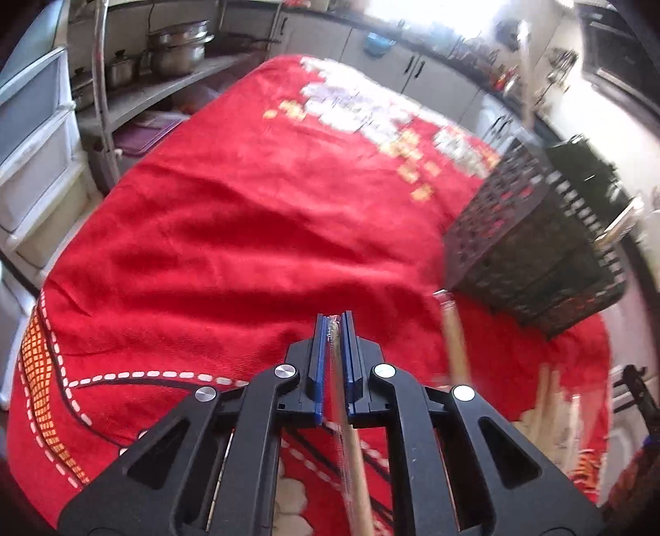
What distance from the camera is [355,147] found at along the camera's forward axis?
252 mm

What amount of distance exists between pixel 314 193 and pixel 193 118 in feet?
0.569

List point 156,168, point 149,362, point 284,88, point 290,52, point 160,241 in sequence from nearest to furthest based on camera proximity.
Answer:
point 149,362
point 160,241
point 156,168
point 284,88
point 290,52

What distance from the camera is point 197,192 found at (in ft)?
0.501

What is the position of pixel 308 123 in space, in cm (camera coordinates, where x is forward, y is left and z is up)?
(25.5, 2.3, 15.6)

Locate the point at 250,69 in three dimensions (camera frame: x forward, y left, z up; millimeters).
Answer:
(1143, 475, 1156)

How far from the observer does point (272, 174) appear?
0.603 feet

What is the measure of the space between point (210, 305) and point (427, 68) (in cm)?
159.4

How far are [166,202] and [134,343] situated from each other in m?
0.095

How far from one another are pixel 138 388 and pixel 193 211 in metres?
0.112

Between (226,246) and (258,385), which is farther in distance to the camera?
(226,246)

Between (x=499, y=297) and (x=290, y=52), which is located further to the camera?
(x=290, y=52)

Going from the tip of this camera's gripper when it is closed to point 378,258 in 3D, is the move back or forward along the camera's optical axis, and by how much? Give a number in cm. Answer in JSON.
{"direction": "forward", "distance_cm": 3.8}

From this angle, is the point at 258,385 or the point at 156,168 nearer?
the point at 258,385

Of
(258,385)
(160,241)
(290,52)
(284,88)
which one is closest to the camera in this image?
(258,385)

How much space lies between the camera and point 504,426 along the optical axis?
4.5cm

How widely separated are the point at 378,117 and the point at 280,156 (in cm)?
19.3

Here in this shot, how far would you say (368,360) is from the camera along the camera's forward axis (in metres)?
0.087

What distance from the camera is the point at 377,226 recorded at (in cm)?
18.5

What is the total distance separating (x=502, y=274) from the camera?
0.516ft

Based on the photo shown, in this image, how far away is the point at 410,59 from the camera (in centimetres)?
103.9

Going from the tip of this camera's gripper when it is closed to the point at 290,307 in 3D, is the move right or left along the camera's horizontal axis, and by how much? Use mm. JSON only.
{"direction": "left", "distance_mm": 21}

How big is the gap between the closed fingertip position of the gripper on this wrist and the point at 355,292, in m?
0.029

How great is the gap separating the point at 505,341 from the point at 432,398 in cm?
15.1

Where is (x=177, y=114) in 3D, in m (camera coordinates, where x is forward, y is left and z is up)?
(0.661, 0.532, 0.523)

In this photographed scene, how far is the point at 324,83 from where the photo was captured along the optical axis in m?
0.322

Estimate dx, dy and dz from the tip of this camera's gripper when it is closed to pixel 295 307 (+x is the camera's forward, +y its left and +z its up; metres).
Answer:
(0.007, 0.018, 0.011)
